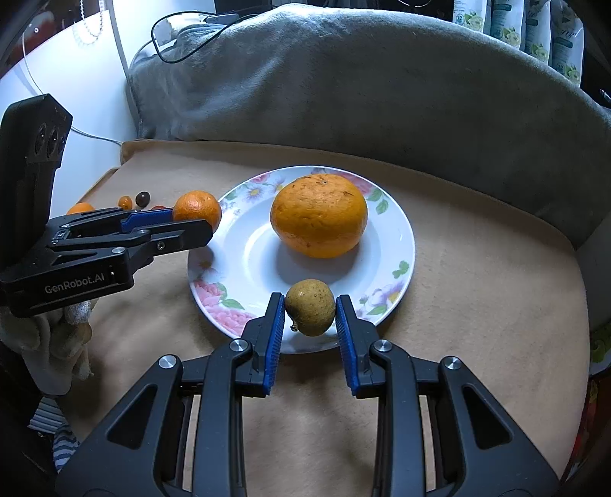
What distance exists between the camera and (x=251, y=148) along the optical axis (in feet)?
0.972

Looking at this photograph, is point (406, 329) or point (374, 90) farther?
point (374, 90)

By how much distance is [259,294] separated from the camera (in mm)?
175

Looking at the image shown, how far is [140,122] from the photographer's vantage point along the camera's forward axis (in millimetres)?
367

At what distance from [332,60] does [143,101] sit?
41.0 cm

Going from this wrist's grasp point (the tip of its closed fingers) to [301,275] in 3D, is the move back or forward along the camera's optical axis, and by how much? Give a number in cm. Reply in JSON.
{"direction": "forward", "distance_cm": 5.7}

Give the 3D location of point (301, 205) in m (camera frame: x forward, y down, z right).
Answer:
(0.156, -0.024, -0.004)

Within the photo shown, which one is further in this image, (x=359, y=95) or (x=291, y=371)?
(x=359, y=95)

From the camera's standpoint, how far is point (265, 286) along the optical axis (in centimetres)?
18.3

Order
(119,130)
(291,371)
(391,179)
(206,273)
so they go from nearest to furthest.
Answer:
(291,371)
(206,273)
(391,179)
(119,130)

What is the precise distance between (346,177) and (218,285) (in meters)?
0.152

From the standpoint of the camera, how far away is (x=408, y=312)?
0.526 ft

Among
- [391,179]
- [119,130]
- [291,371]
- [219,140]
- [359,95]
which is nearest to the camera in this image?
[291,371]

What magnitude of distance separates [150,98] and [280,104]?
31.9 cm

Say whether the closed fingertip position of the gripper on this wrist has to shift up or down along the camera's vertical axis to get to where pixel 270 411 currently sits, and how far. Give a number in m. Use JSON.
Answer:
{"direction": "down", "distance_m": 0.076}

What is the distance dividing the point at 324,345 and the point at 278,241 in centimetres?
10.8

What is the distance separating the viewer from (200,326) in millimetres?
168

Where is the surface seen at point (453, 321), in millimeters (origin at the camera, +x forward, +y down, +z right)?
(149, 62, 114)

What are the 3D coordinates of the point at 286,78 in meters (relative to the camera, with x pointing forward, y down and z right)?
(0.202, -0.169, -0.021)

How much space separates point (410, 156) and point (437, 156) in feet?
0.100

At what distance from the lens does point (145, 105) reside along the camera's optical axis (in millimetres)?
338

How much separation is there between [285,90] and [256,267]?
18.4 cm

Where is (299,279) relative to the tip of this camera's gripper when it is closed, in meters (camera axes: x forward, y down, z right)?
(0.055, -0.007, -0.007)

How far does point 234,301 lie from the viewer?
162 millimetres

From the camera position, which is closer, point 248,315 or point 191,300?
point 248,315

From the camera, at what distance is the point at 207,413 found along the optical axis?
46 mm

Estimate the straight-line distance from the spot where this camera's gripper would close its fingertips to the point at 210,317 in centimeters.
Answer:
6.7
